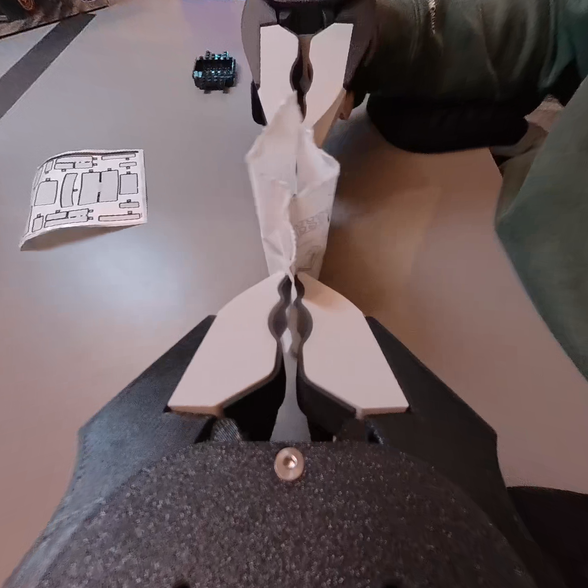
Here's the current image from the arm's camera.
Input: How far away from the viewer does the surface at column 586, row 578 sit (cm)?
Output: 11.2 centimeters.
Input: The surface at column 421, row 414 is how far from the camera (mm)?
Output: 62 millimeters.
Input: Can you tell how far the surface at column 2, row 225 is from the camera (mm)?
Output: 218 millimeters.
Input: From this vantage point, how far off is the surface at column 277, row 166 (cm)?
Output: 9.9 centimeters.
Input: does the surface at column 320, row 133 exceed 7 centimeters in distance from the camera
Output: Yes.
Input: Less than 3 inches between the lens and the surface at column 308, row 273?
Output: No.
